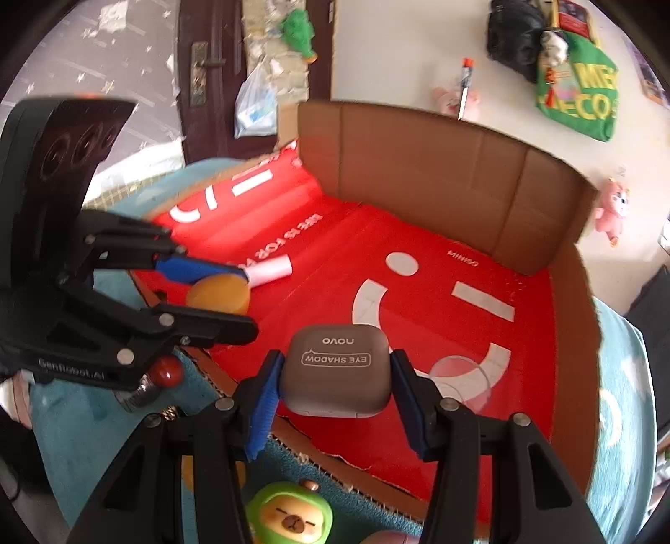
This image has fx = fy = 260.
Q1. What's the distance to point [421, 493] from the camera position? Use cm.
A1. About 9.9 centimetres.

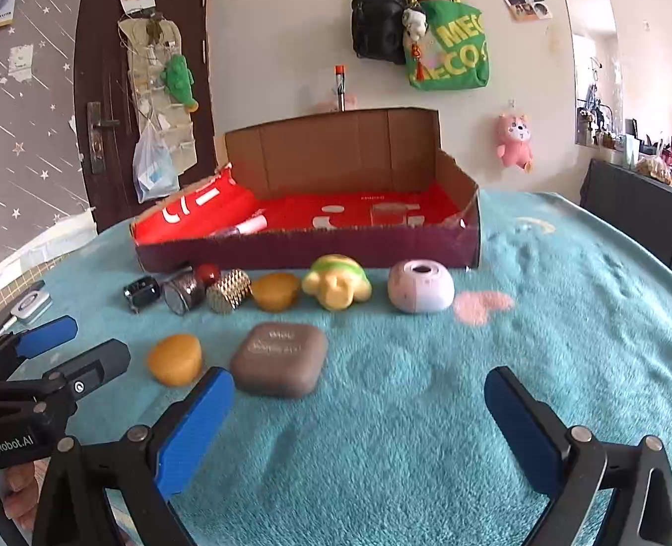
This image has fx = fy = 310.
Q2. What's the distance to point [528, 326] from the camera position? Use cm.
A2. About 16.6 centimetres.

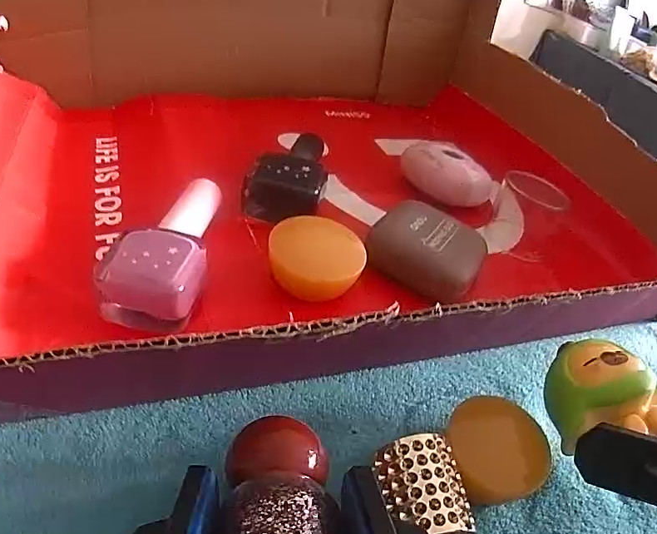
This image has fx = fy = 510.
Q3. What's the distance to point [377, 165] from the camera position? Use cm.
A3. About 31.0 centimetres.

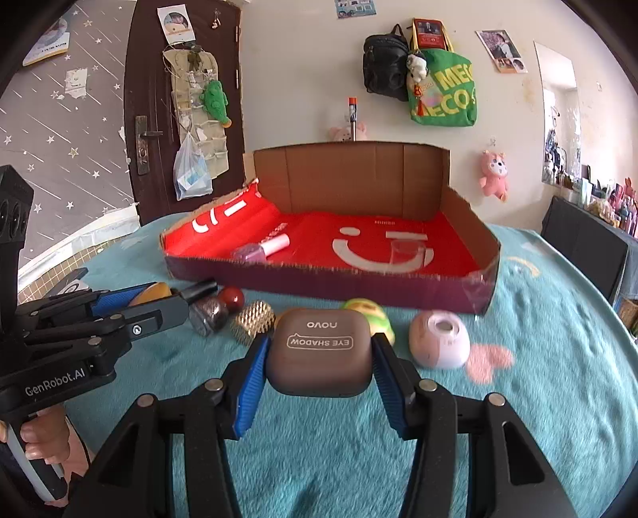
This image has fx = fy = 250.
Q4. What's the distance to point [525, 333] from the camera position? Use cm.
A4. About 15.9 centimetres.

